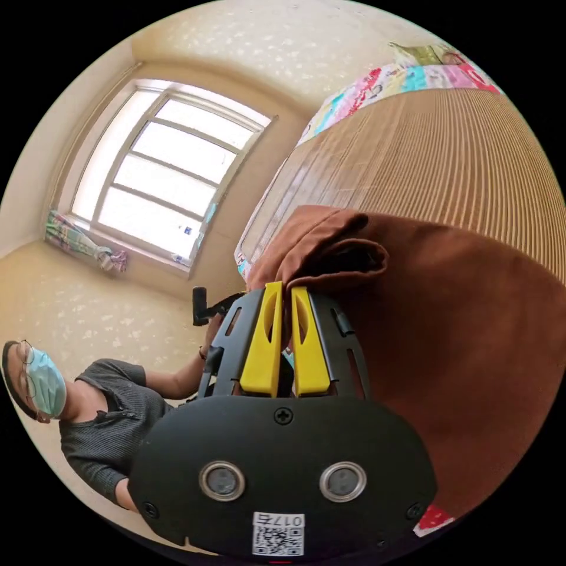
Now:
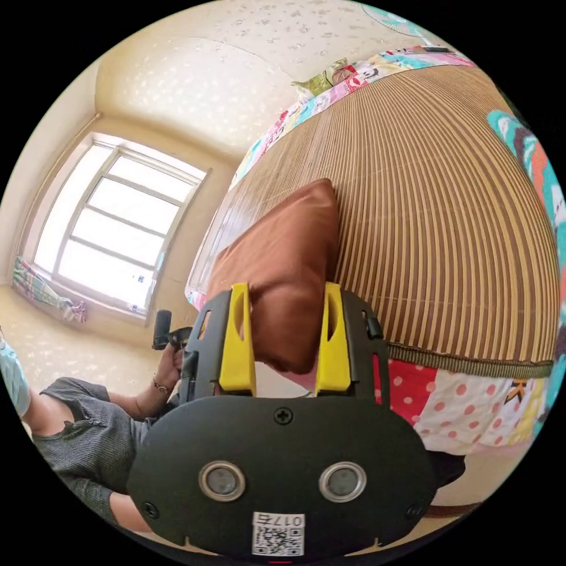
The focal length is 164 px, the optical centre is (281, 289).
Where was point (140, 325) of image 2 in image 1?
[182, 277]
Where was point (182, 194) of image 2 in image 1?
[241, 141]
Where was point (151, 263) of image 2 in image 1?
[200, 213]
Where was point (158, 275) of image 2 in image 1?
[207, 227]
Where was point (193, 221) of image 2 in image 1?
[251, 173]
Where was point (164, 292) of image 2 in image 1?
[212, 247]
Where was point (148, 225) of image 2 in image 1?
[199, 172]
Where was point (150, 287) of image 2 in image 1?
[196, 239]
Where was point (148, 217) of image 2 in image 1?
[200, 164]
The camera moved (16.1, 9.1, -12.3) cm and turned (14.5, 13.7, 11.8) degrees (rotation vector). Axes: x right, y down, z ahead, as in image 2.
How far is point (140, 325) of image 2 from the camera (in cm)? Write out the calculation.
Same point in image 1: (182, 277)
Lens distortion: too large to triangulate
Estimated depth ≈ 134.5 cm
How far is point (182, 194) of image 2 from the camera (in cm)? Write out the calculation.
Same point in image 1: (241, 141)
Lens distortion: too large to triangulate
Estimated depth ≈ 163.1 cm
